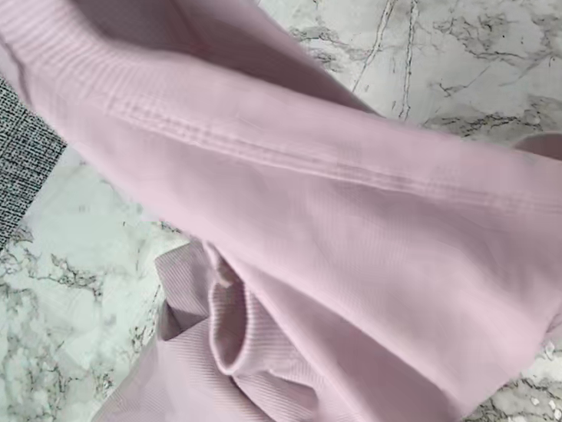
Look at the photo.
(1) Between the spot at (394, 101) and the spot at (100, 273), which is at greater depth?
Solution: I'd go with the spot at (100, 273).
(2) What's the camera's distance to the spot at (237, 214)? A rough figure will do.
Solution: 0.15 m.
(3) Please tell me the depth of the spot at (170, 86) as seen from the camera. A rough figure will do.
Solution: Around 0.13 m.
(4) am i right that the spot at (555, 104) is further from camera than the spot at (94, 400)
Return a boolean.
Solution: false
